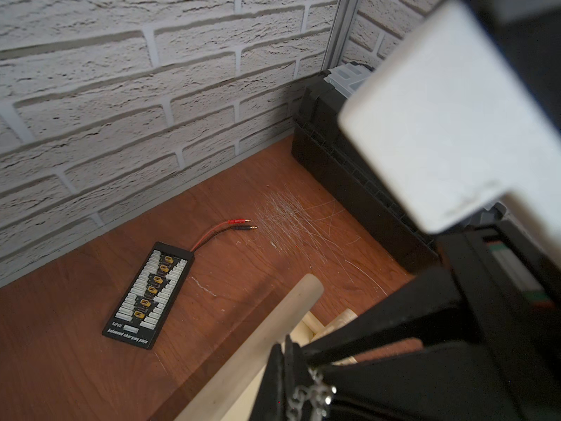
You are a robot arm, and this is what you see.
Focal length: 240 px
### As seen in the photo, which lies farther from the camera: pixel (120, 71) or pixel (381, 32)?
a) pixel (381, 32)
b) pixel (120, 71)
a) pixel (381, 32)

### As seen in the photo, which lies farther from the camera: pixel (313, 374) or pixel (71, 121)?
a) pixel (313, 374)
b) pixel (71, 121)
b) pixel (71, 121)

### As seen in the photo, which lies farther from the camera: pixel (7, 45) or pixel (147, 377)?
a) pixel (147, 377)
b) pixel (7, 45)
a) pixel (147, 377)

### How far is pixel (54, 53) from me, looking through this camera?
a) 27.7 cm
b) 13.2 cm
a) 27.7 cm

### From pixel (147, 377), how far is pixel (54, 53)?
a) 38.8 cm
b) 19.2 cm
a) 38.8 cm

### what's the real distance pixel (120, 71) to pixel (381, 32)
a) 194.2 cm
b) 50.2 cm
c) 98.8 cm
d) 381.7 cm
b) 50.2 cm

